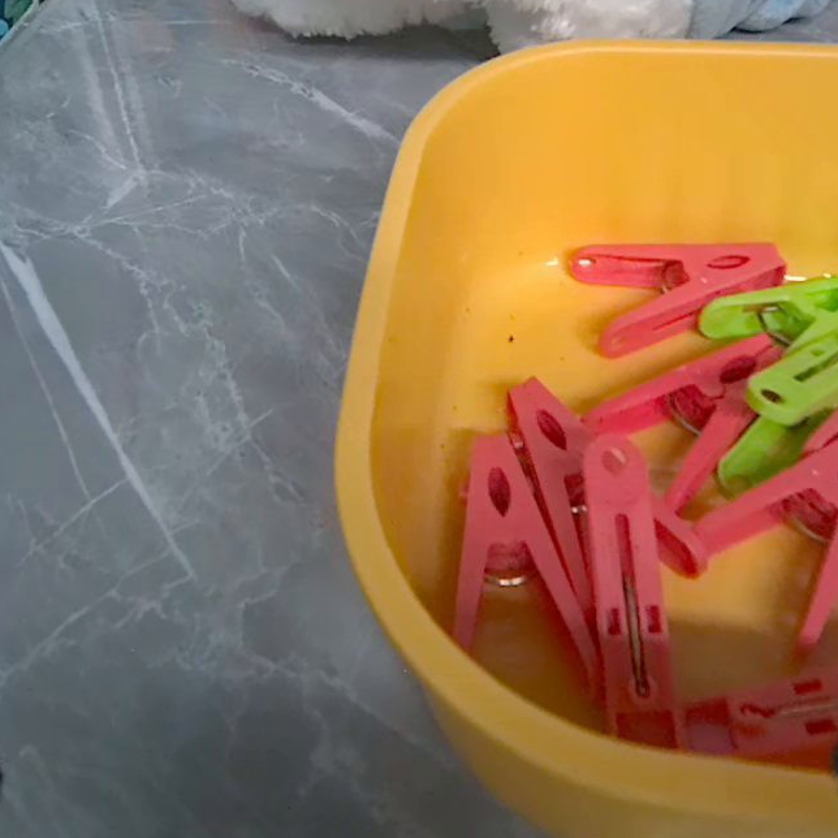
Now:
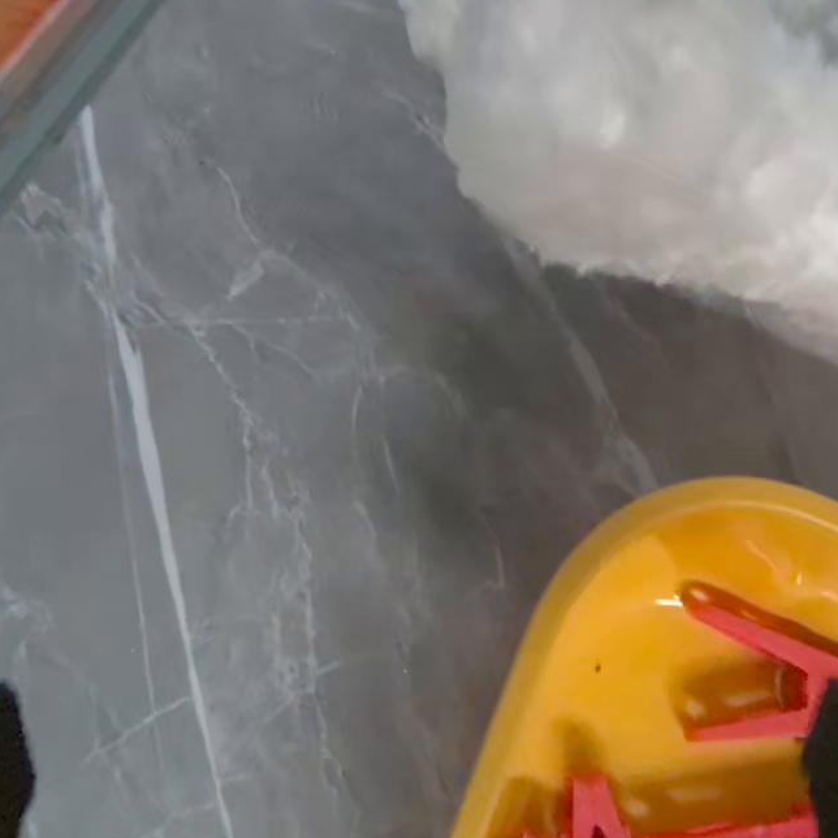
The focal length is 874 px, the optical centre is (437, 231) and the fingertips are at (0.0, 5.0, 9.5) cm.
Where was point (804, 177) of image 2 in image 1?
out of view
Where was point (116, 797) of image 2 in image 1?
[62, 578]
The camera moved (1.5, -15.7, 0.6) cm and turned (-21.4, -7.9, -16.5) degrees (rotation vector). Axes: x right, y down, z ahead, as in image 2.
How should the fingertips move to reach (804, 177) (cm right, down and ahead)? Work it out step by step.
Match in image 1: out of view, so can't triangulate
Depth by eye ≈ 17.9 cm
Right of the camera = (x − centre x) × depth ÷ focal length = (804 − 437) × 17.9 ÷ 874 = 7.5 cm
Down from the camera = (y − centre y) × depth ÷ focal length = (177 − 231) × 17.9 ÷ 874 = -1.1 cm
From the fingertips = (right, down, depth) − fingertips = (7.5, -1.1, 17.9) − (0.0, 5.0, 9.5) = (7.5, -6.1, 8.4) cm
Between the fingers? no
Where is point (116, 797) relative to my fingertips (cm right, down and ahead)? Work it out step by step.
Match in image 1: (62, 578)
Lens distortion: small
Without the rotation = (62, 578) rotated by (21.4, 7.9, 16.5) degrees = (182, 140)
Disparity in y = 140 − 797 = -657 px
Pixels from centre = 140 − 231 = -91 px
Depth = (focal length × move down − pixels from centre × move ahead) ÷ disparity = (874 × (-15.7) − (-91) × 0.6) ÷ (-657) = (-13721.8 − (-54.6)) ÷ (-657) = -13667.2 ÷ (-657) = 20.8 cm
Right of the camera ≈ -7.6 cm
Down from the camera ≈ 12.7 cm
From the fingertips = (right, down, depth) − fingertips = (-7.6, 12.7, 20.8) − (0.0, 5.0, 9.5) = (-7.6, 7.7, 11.3) cm
Between the fingers? no
